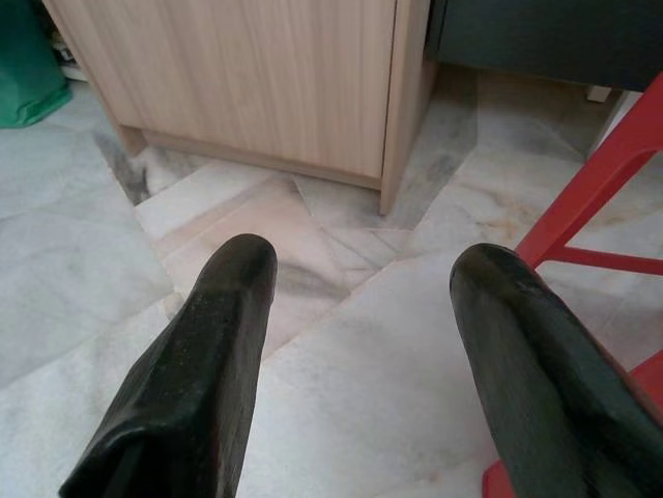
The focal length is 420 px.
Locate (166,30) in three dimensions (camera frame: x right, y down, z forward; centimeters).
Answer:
(-25.0, -32.1, 62.7)

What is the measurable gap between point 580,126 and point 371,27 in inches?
24.99

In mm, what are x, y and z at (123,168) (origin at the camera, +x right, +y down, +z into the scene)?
(-440, -165, 883)

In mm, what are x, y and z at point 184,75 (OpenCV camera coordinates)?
(-243, -278, 684)

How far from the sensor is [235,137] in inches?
29.98

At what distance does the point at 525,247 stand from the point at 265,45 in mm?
447

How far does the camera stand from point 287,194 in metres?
0.828

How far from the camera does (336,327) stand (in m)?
0.658

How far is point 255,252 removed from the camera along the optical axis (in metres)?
0.096

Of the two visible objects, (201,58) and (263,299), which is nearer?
(263,299)

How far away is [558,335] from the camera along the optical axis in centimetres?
6.6

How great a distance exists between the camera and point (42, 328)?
2.210 ft

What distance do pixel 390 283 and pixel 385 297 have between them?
0.088 feet

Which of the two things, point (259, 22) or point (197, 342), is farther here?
point (259, 22)

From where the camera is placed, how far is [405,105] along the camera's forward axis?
657 millimetres

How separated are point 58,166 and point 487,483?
38.31 inches

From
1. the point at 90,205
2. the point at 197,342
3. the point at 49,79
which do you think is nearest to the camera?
the point at 197,342

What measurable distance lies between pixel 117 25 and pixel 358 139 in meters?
0.409

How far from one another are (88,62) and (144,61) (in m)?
0.126

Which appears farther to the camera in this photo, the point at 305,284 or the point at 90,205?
the point at 90,205

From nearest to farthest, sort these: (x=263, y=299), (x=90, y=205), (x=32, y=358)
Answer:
(x=263, y=299)
(x=32, y=358)
(x=90, y=205)

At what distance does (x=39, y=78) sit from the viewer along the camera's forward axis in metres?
0.962

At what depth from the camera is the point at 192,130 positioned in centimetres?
78.2
